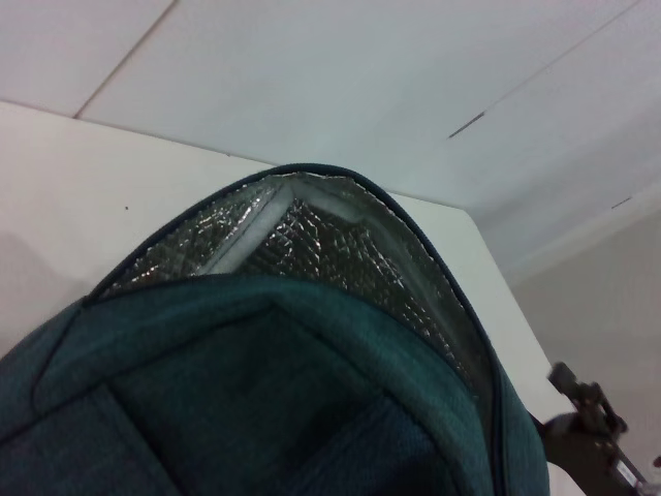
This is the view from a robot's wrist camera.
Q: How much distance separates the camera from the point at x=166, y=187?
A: Roughly 45.2 cm.
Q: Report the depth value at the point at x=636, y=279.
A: Roughly 155.0 cm.
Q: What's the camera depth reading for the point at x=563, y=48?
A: Roughly 59.5 cm.
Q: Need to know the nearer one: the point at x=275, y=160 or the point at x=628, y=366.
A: The point at x=275, y=160.
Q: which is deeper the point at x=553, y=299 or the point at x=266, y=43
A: The point at x=553, y=299.
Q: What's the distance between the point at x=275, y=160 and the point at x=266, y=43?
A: Roughly 15.6 cm.
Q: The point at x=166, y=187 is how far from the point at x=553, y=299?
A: Roughly 139.6 cm.
